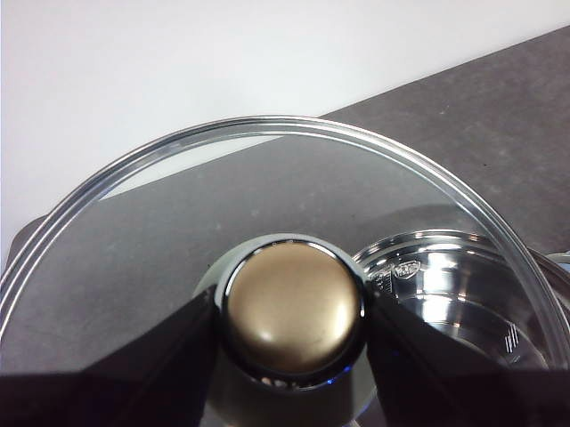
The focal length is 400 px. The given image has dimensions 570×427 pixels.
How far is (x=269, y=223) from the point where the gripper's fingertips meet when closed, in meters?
0.53

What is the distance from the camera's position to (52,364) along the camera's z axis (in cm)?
55.6

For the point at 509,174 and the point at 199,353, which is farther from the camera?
the point at 509,174

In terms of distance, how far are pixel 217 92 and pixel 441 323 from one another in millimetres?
533

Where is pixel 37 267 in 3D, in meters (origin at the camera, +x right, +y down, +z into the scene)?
(-0.094, 0.020, 0.150)

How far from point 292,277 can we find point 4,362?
64.8 centimetres

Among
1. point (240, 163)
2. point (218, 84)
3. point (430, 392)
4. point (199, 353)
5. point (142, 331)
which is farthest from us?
point (240, 163)

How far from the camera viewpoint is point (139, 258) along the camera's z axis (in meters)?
0.67

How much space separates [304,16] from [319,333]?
68.7 cm

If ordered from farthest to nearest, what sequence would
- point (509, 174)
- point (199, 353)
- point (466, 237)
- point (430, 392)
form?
point (509, 174) → point (466, 237) → point (199, 353) → point (430, 392)

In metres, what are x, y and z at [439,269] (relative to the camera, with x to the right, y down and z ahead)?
(0.148, 0.056, 0.405)

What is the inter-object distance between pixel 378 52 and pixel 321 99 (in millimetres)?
136

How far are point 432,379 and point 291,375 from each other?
0.04m

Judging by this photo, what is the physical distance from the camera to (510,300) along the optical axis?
378 millimetres

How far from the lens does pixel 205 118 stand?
74.6 centimetres

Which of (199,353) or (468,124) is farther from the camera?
(468,124)

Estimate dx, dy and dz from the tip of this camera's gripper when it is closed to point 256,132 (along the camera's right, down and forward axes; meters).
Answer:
(-0.015, -0.061, 0.034)

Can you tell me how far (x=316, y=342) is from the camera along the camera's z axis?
0.10m

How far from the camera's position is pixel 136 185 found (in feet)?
2.65

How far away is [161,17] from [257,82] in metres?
0.19

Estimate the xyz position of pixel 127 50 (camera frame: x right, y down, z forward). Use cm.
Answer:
(-25.6, -25.7, 63.5)

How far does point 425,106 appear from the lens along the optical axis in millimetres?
796

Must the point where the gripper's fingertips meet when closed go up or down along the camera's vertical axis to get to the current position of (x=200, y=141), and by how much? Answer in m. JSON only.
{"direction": "up", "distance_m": 0.056}

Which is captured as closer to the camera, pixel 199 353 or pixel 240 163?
pixel 199 353

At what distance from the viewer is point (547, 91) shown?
0.75 meters

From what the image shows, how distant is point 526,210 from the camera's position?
22.60 inches

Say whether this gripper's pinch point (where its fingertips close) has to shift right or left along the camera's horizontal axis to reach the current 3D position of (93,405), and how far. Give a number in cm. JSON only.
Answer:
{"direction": "left", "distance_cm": 2.9}
